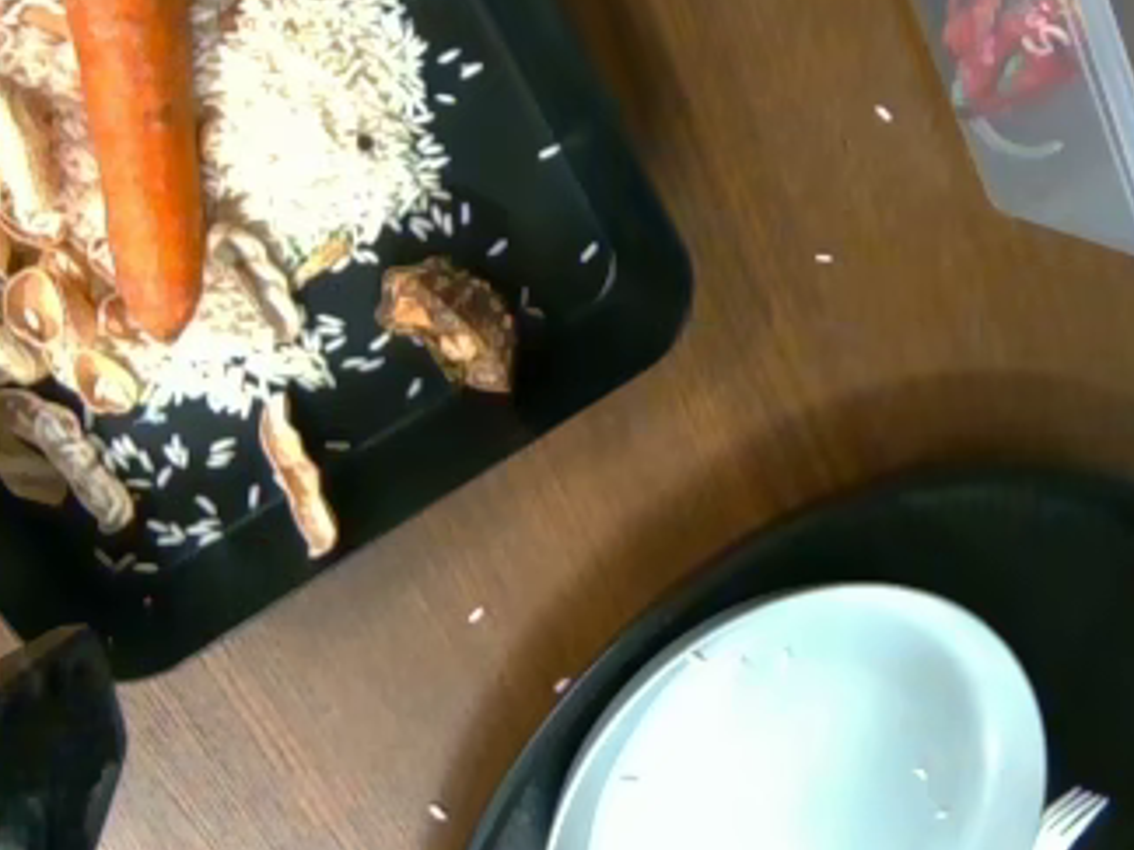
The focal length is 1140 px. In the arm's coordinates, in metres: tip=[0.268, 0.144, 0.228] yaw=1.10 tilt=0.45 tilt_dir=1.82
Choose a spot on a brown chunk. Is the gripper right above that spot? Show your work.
Brown chunk: at (446, 309)
Going straight down, the gripper lands at: (381, 269)
Error right in the picture ≈ 0.016 m
Error up in the picture ≈ -0.010 m
Picture right, in the arm's axes = (cos(yaw), sin(yaw)) = (cos(1.10), sin(1.10)) = (0.454, 0.891)
Picture up, in the arm's axes = (-sin(yaw), cos(yaw)) = (-0.891, 0.454)
Move = error right × picture right + error up × picture up = 0.016 × (0.454, 0.891) + (-0.010) × (-0.891, 0.454) = (0.016, 0.010) m
Target = tip + move = (0.268, 0.144) + (0.016, 0.010) = (0.284, 0.154) m
Length of the move = √(0.016² + 0.010²) = 0.019 m
Lined up (within 0.02 m)? 0.019 < 0.02, so yes
